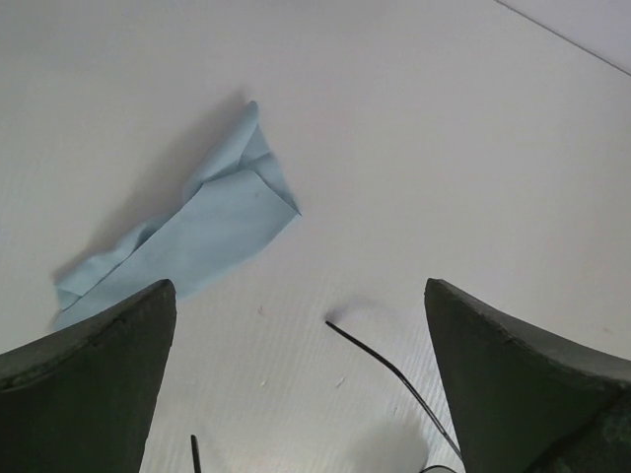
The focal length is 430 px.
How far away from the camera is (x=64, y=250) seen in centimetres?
20.7

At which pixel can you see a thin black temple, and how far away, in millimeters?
(393, 369), 277 millimeters

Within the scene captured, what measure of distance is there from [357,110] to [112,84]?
5.05 inches

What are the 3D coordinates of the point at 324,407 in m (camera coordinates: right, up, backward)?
(0.006, -0.108, -0.266)

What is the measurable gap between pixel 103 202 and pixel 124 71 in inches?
2.55

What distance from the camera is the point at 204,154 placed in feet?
0.726

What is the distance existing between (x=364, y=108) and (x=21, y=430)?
22.0 centimetres

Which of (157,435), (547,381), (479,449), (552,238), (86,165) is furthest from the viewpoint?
(552,238)

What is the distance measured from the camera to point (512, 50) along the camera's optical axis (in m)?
0.269

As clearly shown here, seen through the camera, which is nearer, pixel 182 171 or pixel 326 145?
pixel 182 171

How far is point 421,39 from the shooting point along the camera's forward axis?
0.249m

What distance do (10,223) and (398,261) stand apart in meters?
0.210

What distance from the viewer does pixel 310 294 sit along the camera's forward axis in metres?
0.251

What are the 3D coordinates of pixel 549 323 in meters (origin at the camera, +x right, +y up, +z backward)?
(0.172, -0.064, -0.314)

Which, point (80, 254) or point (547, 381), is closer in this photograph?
point (547, 381)

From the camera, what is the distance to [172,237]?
205mm

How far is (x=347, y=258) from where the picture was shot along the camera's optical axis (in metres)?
0.256

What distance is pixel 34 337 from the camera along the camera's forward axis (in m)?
0.209

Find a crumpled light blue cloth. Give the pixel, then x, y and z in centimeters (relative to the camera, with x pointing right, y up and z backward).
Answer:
(200, 225), at (-5.7, 0.6, -20.9)
